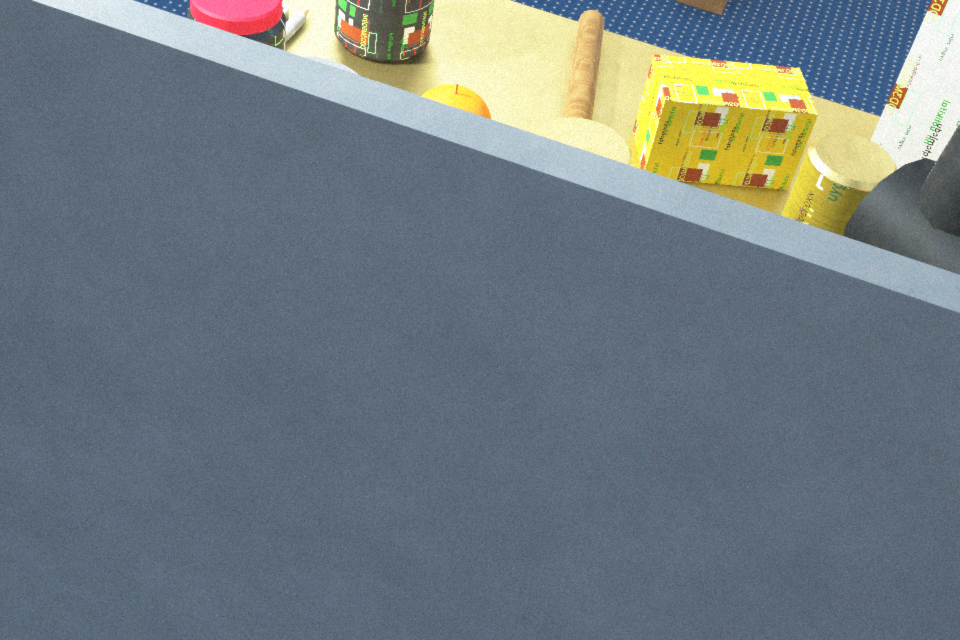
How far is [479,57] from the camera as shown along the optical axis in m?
1.124

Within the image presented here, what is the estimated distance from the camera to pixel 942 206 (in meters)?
0.666

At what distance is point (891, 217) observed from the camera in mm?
688

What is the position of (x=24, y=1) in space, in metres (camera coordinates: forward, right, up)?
(0.454, -0.171, 0.119)

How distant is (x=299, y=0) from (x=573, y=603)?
757 mm

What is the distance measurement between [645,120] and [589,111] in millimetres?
50

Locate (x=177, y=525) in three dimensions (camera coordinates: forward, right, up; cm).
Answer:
(65.8, -16.4, -11.2)

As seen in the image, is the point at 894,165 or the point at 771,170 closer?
the point at 894,165

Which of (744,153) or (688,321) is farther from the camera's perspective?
(744,153)

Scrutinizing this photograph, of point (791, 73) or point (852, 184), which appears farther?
point (791, 73)

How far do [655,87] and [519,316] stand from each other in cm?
58.3

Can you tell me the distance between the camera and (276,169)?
46.3cm

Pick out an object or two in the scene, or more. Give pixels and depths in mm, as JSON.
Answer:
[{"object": "box", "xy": [723, 122], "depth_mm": 987}]

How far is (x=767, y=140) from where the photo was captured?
100.1cm

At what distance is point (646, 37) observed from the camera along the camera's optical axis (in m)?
2.889

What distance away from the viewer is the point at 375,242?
18.47 inches

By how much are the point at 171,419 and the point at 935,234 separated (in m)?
0.422

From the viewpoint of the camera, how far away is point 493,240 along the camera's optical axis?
44.7 cm
